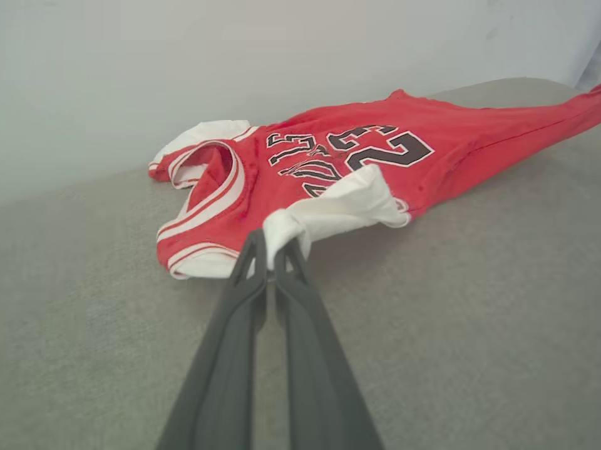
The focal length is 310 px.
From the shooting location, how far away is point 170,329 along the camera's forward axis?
215mm

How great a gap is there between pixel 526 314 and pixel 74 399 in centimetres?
31.2

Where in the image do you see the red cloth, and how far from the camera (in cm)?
[511, 134], 28.9 cm

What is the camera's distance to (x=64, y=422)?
174 millimetres

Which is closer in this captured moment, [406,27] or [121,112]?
[121,112]

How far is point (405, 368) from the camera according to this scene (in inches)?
7.93

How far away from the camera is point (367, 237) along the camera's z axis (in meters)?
0.27

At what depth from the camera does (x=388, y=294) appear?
0.23 metres

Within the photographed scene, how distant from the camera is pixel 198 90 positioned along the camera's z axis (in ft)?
1.69

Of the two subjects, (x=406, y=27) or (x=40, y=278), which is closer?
(x=40, y=278)

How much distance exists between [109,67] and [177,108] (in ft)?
0.38

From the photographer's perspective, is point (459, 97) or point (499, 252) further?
point (459, 97)

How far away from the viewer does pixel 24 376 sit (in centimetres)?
19.1

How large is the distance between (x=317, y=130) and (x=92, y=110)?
372mm

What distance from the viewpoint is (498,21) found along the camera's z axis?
0.68 m

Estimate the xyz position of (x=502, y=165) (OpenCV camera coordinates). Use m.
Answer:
(0.197, -0.058, 0.301)

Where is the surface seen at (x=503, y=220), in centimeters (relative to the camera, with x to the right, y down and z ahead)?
(18.8, -0.5, 28.9)

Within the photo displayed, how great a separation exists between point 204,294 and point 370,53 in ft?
1.91
